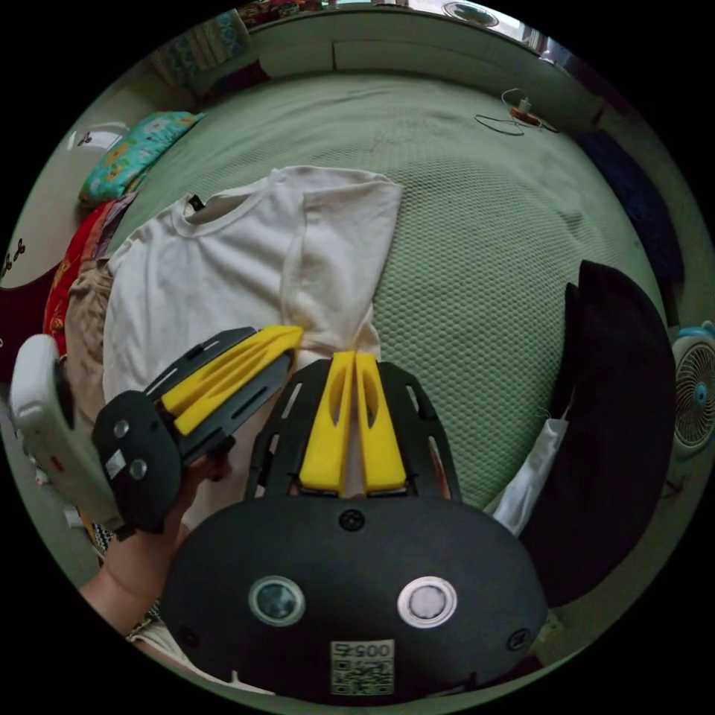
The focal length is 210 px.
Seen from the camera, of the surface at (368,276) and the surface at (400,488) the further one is the surface at (368,276).
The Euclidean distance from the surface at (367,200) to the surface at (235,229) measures 17 centimetres.
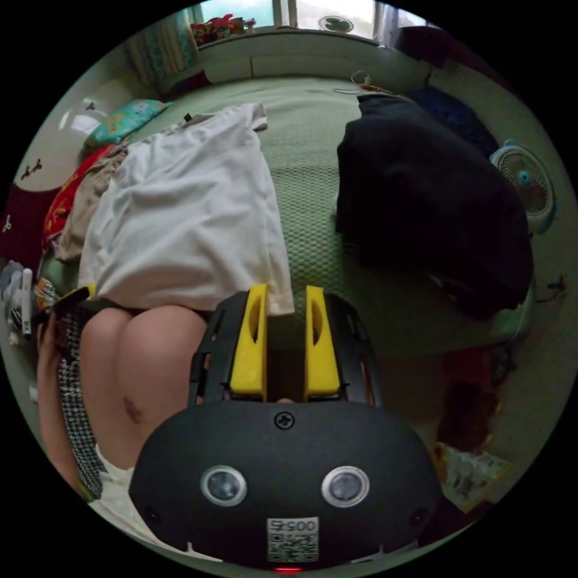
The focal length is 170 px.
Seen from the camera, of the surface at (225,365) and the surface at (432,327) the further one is the surface at (432,327).
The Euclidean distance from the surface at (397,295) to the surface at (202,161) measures 41 centimetres.
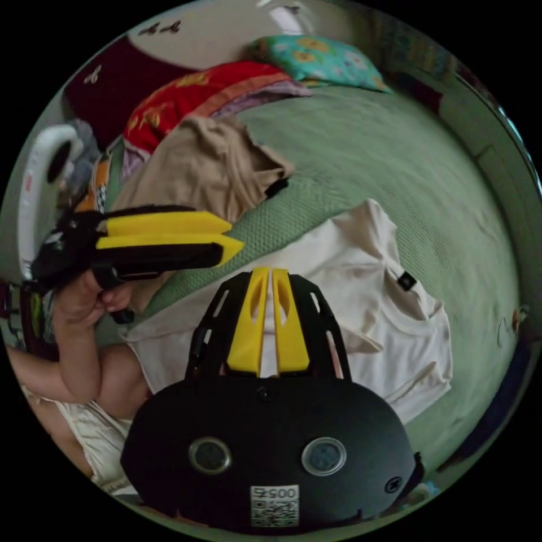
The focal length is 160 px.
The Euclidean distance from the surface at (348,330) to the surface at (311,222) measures 16 centimetres.
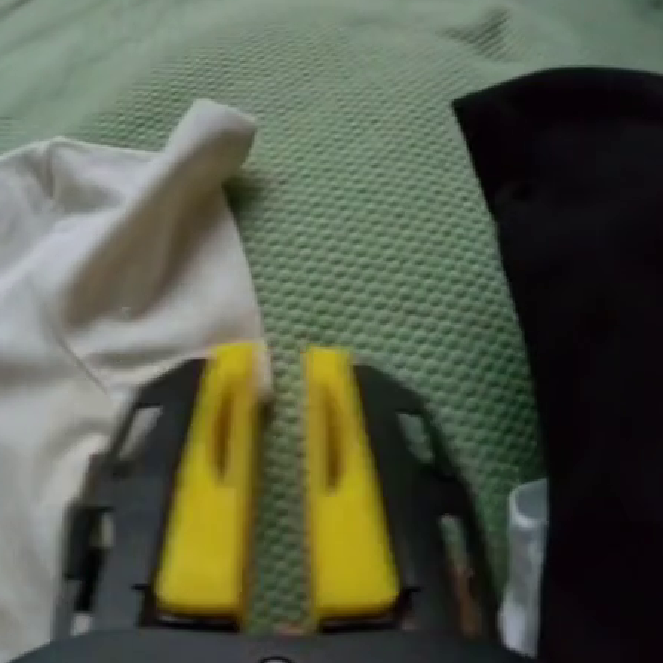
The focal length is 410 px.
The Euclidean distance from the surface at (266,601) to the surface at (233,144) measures 22 centimetres.
